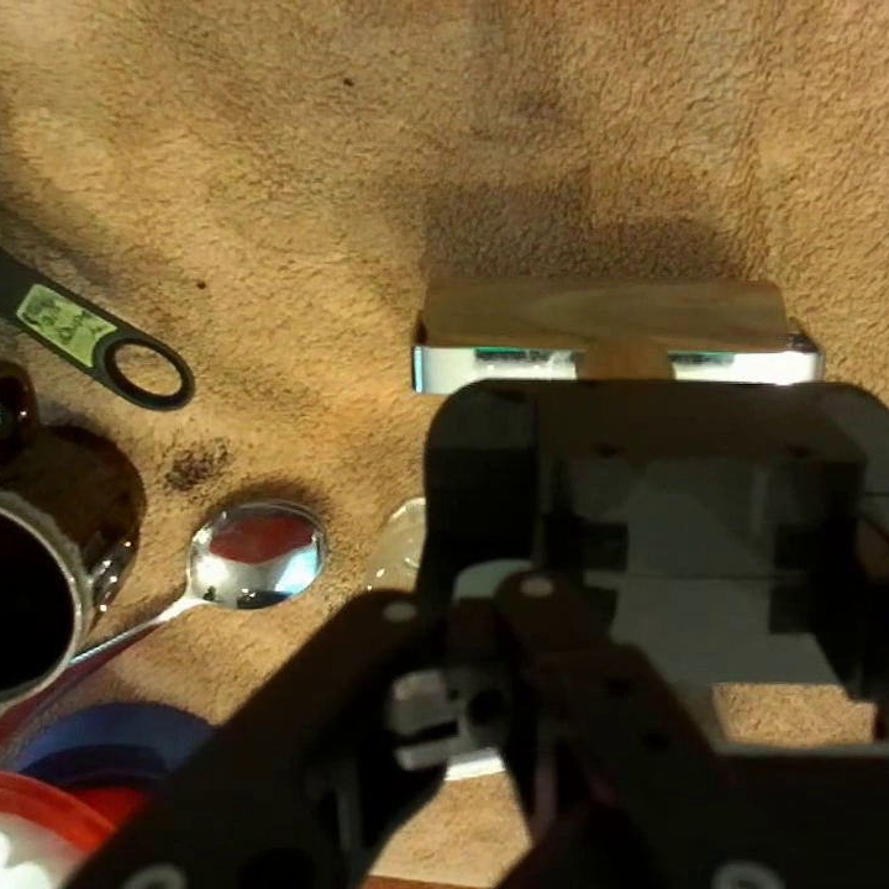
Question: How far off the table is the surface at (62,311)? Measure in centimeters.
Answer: about 3.5 cm

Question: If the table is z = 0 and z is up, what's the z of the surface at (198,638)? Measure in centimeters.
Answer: about 0.0 cm

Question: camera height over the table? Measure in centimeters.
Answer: about 33.3 cm

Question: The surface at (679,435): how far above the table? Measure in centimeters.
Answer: about 18.8 cm

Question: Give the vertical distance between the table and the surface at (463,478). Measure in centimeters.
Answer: about 17.7 cm

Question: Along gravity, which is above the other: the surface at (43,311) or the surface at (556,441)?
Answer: the surface at (556,441)

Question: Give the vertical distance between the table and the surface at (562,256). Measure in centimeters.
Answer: about 0.0 cm

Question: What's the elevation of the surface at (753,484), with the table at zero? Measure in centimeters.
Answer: about 19.9 cm

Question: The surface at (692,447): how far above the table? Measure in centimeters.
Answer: about 19.3 cm

